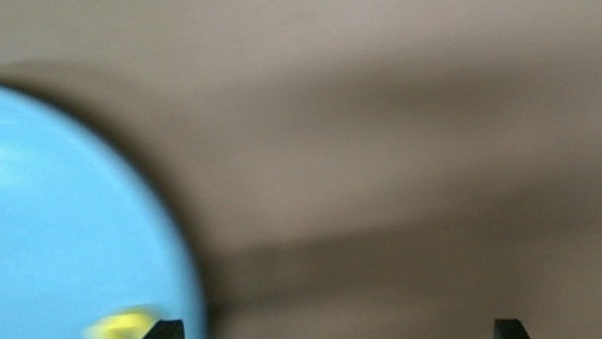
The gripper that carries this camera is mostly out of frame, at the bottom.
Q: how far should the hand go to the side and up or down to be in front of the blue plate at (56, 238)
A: 12.8 centimetres to the left / 1.1 centimetres up
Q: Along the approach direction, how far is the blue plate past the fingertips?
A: 6.2 centimetres
